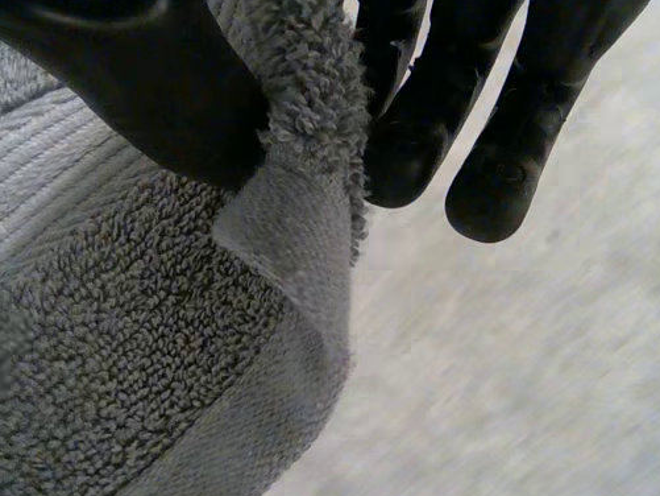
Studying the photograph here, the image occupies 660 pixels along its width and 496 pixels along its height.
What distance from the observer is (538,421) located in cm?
60.2

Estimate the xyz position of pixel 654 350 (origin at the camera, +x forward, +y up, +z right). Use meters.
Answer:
(0.583, -0.115, 0.363)

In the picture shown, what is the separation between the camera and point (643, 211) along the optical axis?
600 mm

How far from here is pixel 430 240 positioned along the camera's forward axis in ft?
2.133

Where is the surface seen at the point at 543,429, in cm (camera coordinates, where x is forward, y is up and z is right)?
(60.0, -20.9, 24.6)

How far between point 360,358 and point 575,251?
0.941ft

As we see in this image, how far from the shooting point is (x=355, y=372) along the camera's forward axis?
65.4 cm

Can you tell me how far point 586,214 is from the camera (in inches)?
24.19

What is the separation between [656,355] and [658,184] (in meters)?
0.195

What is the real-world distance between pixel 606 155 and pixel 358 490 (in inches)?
19.75

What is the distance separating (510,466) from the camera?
0.603m

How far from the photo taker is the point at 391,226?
0.662 metres

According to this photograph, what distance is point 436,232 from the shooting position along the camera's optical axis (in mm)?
650

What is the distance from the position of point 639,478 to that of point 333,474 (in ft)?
1.131

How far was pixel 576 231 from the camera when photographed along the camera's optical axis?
0.615m

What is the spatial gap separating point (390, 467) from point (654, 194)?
44.6 cm

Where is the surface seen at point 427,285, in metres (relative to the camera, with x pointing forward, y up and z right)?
(0.645, -0.046, 0.120)

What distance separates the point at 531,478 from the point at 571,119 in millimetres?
426
